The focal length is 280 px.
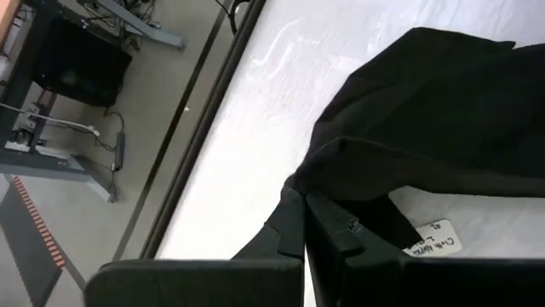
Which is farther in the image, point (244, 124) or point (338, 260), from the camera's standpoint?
point (244, 124)

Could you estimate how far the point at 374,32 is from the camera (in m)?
0.407

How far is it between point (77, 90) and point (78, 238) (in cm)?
115.7

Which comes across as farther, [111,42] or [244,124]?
[111,42]

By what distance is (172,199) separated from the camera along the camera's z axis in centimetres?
51.5

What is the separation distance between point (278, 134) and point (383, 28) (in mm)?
221

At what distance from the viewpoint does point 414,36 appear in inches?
13.23

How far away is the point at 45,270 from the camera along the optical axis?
88.88 inches

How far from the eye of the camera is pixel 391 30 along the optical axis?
0.395 meters

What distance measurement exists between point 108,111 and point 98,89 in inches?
7.20

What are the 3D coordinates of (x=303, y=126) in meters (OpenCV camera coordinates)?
(0.045, -0.046, 0.430)

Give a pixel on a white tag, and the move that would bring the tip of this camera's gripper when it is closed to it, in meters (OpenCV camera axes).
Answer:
(433, 237), offset (0.166, 0.071, 0.195)

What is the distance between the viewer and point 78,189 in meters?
2.270

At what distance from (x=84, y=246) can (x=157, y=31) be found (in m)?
1.711

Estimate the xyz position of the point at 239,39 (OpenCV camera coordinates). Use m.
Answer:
(-0.066, -0.220, 0.519)

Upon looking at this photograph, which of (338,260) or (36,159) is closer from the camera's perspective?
(338,260)

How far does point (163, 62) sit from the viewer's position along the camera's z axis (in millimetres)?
2053

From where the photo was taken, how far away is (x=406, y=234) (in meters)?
0.304
